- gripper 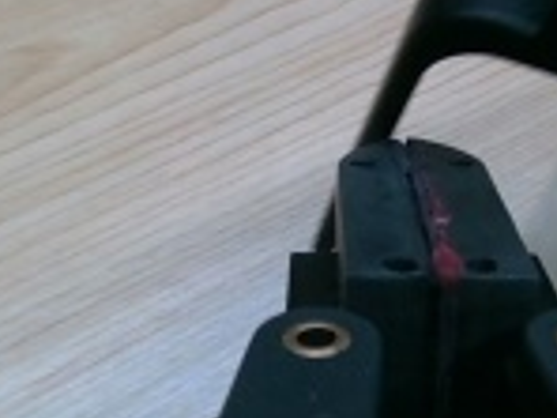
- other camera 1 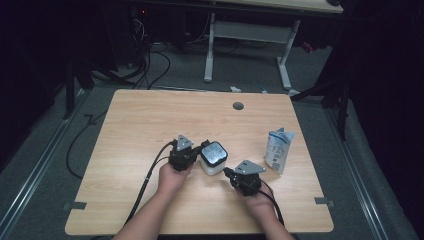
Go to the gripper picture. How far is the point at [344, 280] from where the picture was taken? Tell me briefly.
Depth: 79 mm.
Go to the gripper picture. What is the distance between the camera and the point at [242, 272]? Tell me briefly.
Somewhere near 150 mm.
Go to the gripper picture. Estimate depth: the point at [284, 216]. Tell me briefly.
Roughly 159 mm from the viewpoint.
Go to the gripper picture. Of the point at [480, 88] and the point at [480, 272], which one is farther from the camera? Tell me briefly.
The point at [480, 88] is the farther one.
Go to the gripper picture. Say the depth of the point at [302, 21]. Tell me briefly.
196 mm or so.
